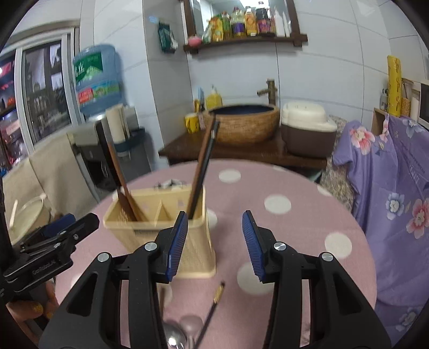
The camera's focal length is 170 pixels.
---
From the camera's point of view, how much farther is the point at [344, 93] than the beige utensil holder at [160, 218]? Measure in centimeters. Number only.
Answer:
46.8
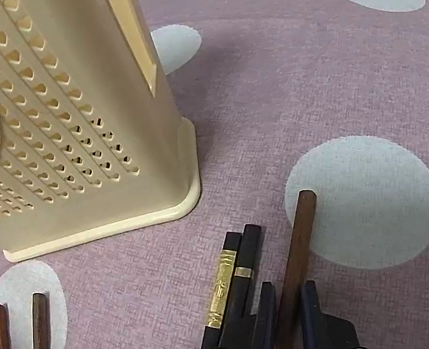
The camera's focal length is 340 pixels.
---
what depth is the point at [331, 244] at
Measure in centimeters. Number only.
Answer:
13.2
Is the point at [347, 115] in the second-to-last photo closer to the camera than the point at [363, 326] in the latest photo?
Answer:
no
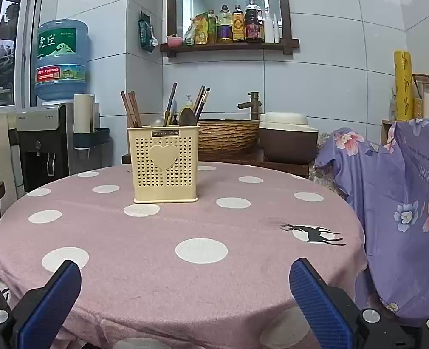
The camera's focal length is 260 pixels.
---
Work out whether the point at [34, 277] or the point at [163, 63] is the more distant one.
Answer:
point at [163, 63]
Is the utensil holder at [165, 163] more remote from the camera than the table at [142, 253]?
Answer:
yes
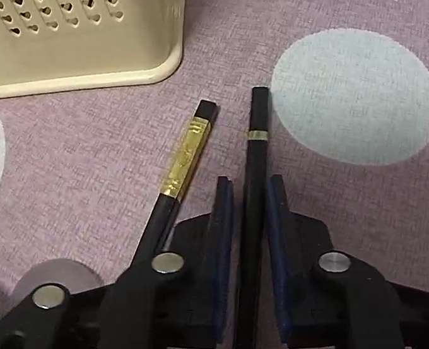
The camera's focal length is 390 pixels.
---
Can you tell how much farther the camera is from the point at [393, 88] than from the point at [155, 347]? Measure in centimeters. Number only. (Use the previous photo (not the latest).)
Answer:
98.0
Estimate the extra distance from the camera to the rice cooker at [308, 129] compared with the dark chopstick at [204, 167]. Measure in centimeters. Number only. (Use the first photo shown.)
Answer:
27.2
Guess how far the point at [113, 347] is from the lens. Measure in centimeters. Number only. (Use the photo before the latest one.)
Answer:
20.9
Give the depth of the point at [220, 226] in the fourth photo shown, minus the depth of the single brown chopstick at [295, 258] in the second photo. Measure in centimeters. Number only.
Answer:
-3.5
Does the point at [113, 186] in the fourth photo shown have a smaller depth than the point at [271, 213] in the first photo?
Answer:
yes
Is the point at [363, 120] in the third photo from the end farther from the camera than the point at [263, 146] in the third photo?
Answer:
no
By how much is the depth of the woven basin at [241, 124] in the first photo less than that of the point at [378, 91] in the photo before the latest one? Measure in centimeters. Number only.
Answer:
57.9
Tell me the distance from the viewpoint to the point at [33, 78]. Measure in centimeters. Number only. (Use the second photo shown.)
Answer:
8.8
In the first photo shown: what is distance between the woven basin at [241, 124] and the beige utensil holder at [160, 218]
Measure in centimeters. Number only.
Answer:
52.4
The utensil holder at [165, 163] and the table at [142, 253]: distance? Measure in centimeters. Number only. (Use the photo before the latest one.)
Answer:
22.3
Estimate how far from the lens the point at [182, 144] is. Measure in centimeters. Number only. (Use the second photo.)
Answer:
16.2
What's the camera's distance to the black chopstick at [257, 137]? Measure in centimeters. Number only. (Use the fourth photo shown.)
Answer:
14.0
